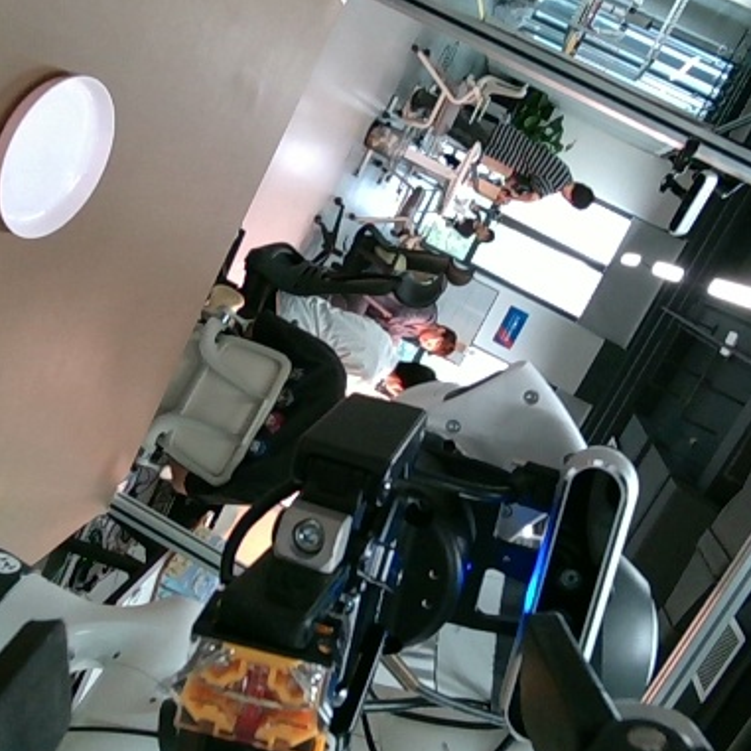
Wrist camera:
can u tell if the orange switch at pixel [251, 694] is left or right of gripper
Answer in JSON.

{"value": "left"}

